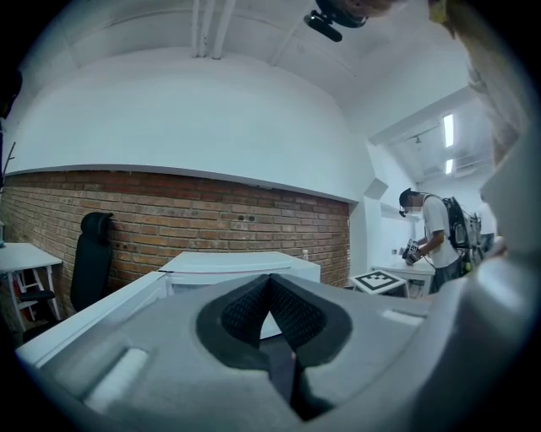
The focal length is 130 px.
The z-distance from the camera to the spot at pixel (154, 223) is 60.0 cm.
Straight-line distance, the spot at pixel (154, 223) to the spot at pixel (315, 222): 116.3 cm.
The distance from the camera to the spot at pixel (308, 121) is 102.7 cm.
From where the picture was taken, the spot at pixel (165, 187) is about 64.6 cm away.
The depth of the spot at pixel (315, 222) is 105.2 cm.
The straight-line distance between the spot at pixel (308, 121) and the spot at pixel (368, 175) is 79.9 cm.
